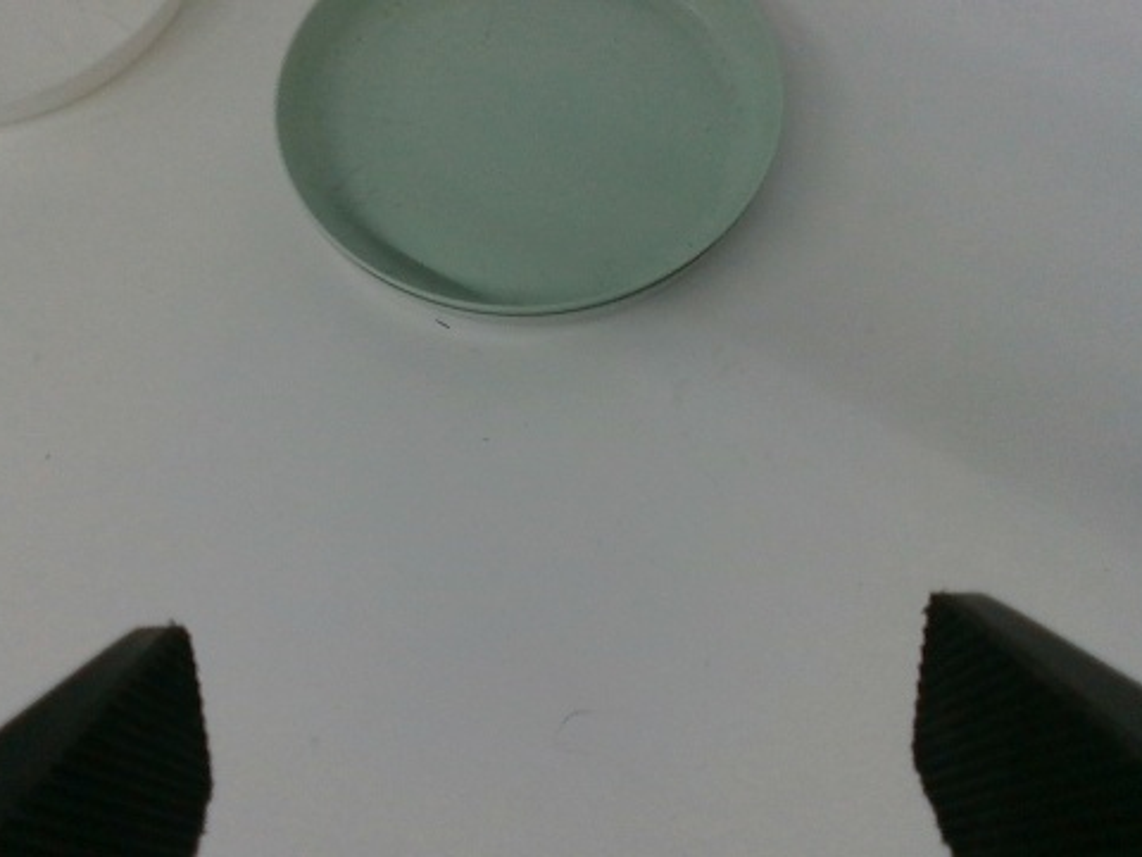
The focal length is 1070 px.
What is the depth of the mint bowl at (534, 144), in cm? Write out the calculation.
Real span: about 18.0 cm
Edges: (284, 158), (774, 158)
Apparent span = 774 - 284 = 490 px
Depth = focal length * real span / apparent span = 1070 * 18.0 / 490 = 39.3 cm
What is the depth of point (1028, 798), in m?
0.095
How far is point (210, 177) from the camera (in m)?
0.411
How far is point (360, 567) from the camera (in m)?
0.348
